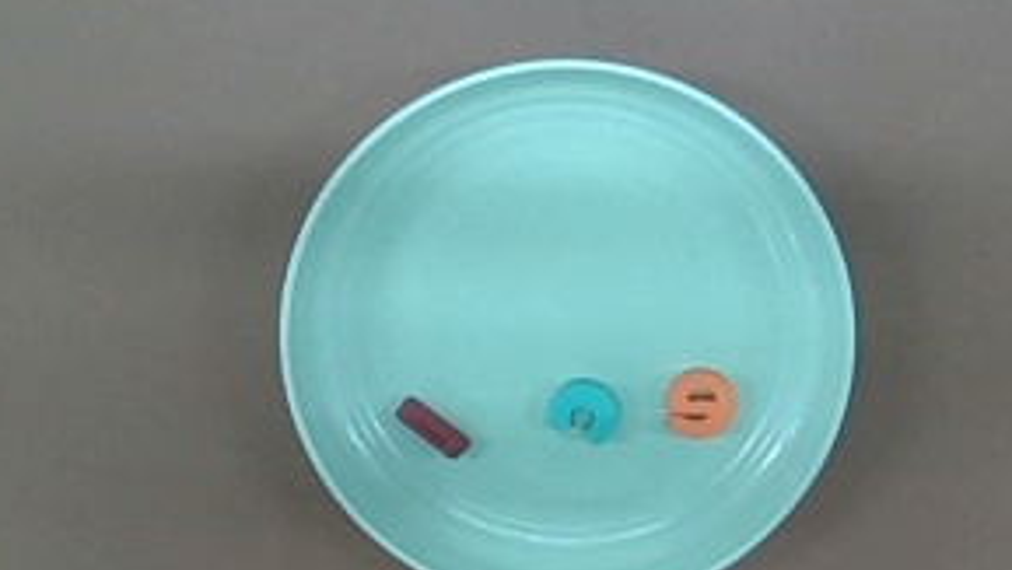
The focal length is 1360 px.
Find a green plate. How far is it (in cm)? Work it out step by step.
Position in the image: (551, 222)
Edge pixels: (281, 335), (852, 335)
Span in the image = 852 - 281 = 571 px
Physical span ≈ 19.5 cm
Depth = focal length * physical span / span in the image = 1360 * 19.5 / 571 = 46.4 cm
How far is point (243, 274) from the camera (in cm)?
48.6
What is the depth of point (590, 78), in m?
0.448
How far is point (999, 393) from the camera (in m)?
0.497
